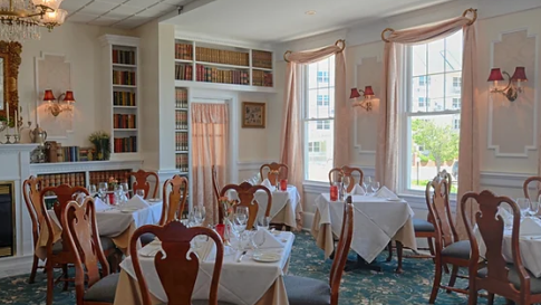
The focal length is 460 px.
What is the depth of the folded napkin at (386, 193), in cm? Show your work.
Edges: (375, 192), (399, 199)
Real span: about 27.9 cm
Span in the image = sqrt((399 - 375)^2 + (199 - 192)^2) = 25 px
Distance from the camera = focal length * real span / span in the image = 460 * 27.9 / 25 = 513.4 cm
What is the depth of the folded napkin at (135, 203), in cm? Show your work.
Edges: (123, 207), (147, 201)
Real span: about 26.2 cm
Span in the image = sqrt((147 - 123)^2 + (207 - 201)^2) = 25 px
Distance from the camera = focal length * real span / span in the image = 460 * 26.2 / 25 = 482.1 cm
